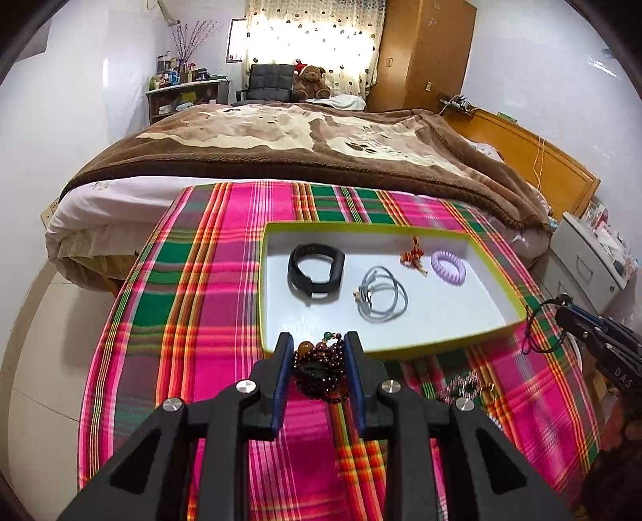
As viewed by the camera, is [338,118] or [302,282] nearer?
[302,282]

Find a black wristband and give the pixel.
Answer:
(315, 274)

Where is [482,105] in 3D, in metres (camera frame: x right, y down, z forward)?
(1.258, -1.238, 1.334)

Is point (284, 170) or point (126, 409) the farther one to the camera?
point (284, 170)

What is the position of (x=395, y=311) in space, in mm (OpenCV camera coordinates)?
(72, 48, 227)

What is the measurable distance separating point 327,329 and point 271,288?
6.5 centimetres

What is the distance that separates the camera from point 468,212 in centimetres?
43.5

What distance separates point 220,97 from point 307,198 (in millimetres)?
2166

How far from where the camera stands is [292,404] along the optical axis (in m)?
0.151

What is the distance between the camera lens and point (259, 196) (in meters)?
0.352

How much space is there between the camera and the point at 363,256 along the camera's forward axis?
0.918ft

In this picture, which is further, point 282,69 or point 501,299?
point 282,69

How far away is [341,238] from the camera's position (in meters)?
0.277

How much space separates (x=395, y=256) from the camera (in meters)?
0.290

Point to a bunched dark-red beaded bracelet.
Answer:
(321, 371)

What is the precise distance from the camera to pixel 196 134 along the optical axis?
2.215ft

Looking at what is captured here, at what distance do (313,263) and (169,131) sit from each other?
779mm

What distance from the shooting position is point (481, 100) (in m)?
1.339

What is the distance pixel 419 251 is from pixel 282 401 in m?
0.252
